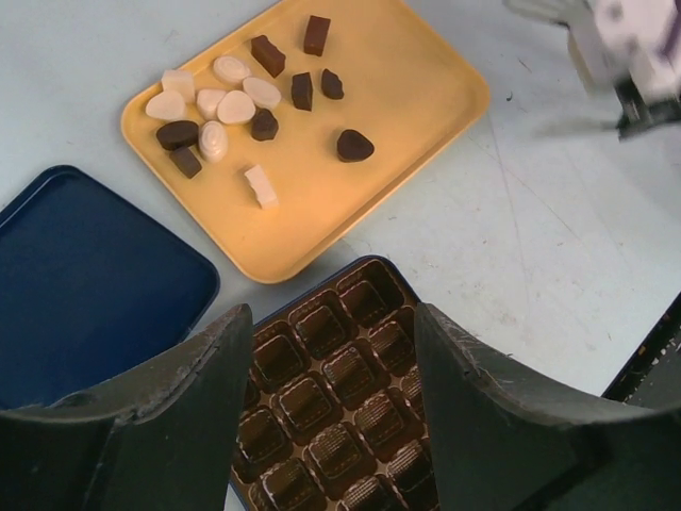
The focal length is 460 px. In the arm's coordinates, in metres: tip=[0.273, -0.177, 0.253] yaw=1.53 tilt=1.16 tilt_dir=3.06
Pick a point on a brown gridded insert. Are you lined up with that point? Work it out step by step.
Brown gridded insert: pixel (331, 444)
Spot straight below the gripper: (312, 354)
Offset right in the image ≈ 0.015 m
Offset up in the image ≈ -0.064 m
Image right, in the arm's axes = (cos(yaw), sin(yaw)) = (cos(1.53), sin(1.53)) = (0.041, 0.999)
Image up, in the arm's axes = (-sin(yaw), cos(yaw)) = (-0.999, 0.041)
Move = offset right × image right + offset up × image up = 0.015 × (0.041, 0.999) + (-0.064) × (-0.999, 0.041) = (0.065, 0.012) m
Goal = tip + move = (0.273, -0.177) + (0.065, 0.012) = (0.338, -0.165) m
Length of the move = √(0.065² + 0.012²) = 0.066 m
Lined up (within 0.02 m)? 0.066 ≥ 0.02, so no
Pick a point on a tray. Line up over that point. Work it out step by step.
Tray: pixel (416, 91)
Spot straight below the gripper: (312, 354)
Offset right in the image ≈ 0.102 m
Offset up in the image ≈ 0.261 m
Image right, in the arm's axes = (cos(yaw), sin(yaw)) = (cos(1.53), sin(1.53)) = (0.041, 0.999)
Image up, in the arm's axes = (-sin(yaw), cos(yaw)) = (-0.999, 0.041)
Move = offset right × image right + offset up × image up = 0.102 × (0.041, 0.999) + 0.261 × (-0.999, 0.041) = (-0.257, 0.113) m
Goal = tip + move = (0.273, -0.177) + (-0.257, 0.113) = (0.016, -0.064) m
Length of the move = √((-0.257)² + 0.113²) = 0.281 m
Lined up already (within 0.02 m)? 0.281 ≥ 0.02, so no
